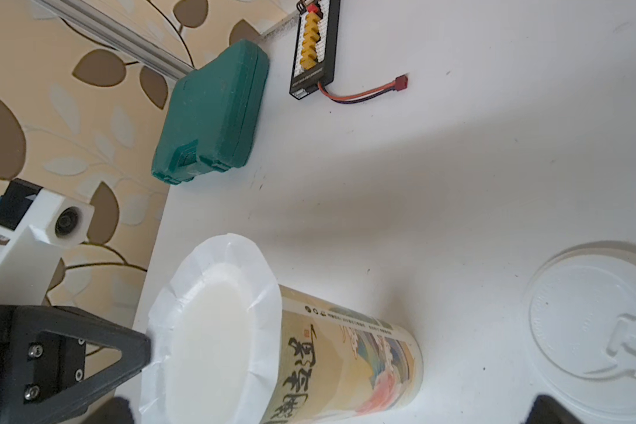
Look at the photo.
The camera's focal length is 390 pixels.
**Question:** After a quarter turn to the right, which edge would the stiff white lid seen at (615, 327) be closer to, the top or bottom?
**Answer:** Bottom.

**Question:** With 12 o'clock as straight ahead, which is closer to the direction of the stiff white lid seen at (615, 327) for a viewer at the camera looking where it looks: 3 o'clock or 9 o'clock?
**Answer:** 3 o'clock.

